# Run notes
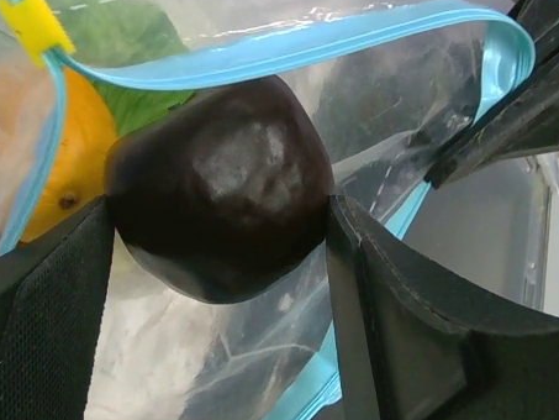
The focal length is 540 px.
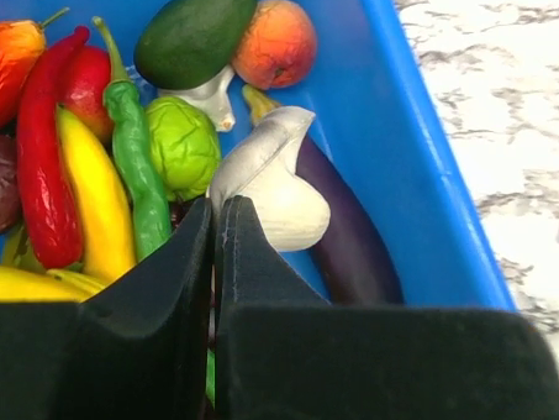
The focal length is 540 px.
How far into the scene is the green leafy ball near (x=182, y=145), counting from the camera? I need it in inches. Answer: around 13.5 inches
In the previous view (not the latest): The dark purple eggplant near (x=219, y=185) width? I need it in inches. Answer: around 2.3 inches
